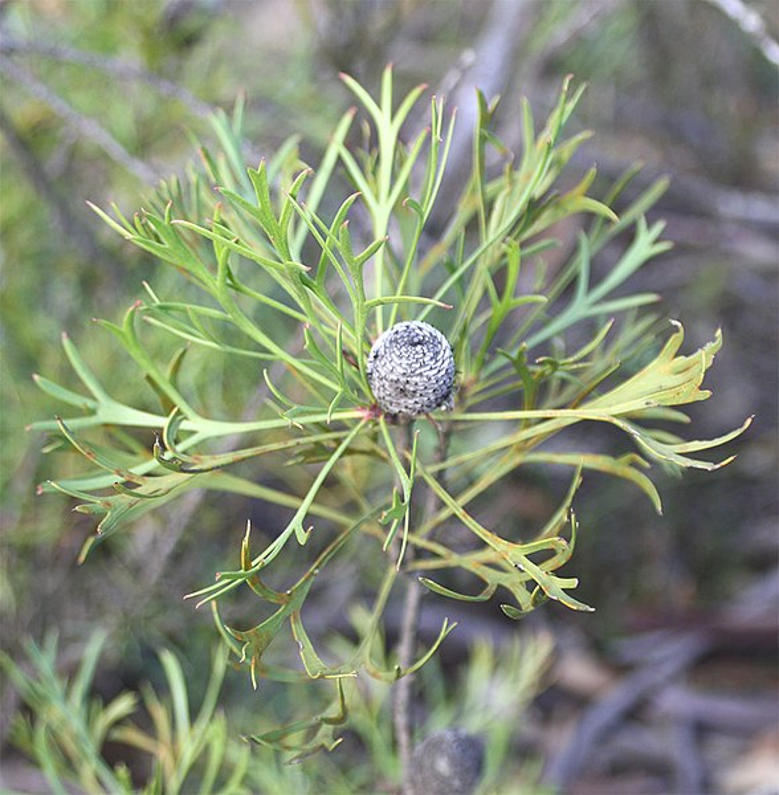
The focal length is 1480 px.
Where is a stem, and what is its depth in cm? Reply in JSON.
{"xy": [411, 630], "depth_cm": 33.9}
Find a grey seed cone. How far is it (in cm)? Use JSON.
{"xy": [411, 370], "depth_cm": 29.5}
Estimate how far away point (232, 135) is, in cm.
35.6
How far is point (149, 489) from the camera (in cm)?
29.8
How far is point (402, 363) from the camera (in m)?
0.295
